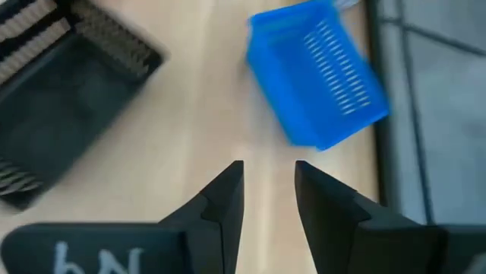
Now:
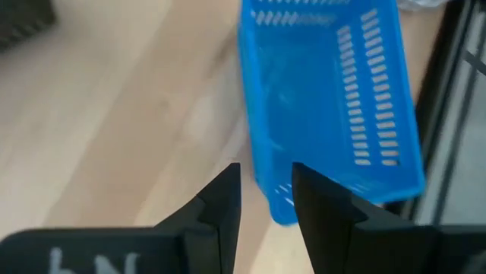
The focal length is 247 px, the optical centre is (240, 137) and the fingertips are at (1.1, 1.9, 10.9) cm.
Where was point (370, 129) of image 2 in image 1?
[347, 89]
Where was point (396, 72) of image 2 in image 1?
[349, 50]
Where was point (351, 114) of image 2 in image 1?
[331, 84]
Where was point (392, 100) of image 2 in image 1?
[353, 66]
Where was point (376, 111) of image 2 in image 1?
[346, 77]
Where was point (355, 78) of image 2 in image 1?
[325, 62]
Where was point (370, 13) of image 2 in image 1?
[321, 21]
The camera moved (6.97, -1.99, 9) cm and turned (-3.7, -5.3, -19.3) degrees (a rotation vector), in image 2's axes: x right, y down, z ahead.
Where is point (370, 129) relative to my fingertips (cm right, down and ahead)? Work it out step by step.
In image 1: (347, 89)
Lens distortion: small
With the camera's turn undone = (347, 89) rotated by (3.7, 5.3, 19.3) degrees = (390, 114)
Shift in x = 390 - 370 = 20 px
Pixels from centre = 390 - 240 = 150 px
Depth = (focal length * move right - pixels from centre * move ahead) / shift = (247 * 6.97 - 150 * 9) / 20 = (1721.59 - 1350) / 20 = 371.59 / 20 = 18.6 cm
Right of the camera ~ 10.0 cm
Down from the camera ~ -0.7 cm
Offset = (right, down, depth) - fingertips = (10.0, -0.7, 18.6) - (1.1, 1.9, 10.9) = (8.9, -2.6, 7.7) cm
Between the fingers? no
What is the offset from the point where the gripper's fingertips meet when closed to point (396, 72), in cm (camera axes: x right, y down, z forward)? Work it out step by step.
In image 1: (349, 50)
Lens distortion: small, but the point shifts too little to triangulate reliably
Depth ~ 17.1 cm
Right of the camera ~ 11.0 cm
Down from the camera ~ -4.6 cm
Offset = (right, down, depth) - fingertips = (11.0, -4.6, 17.1) - (1.1, 1.9, 10.9) = (9.9, -6.5, 6.2) cm
Between the fingers? no
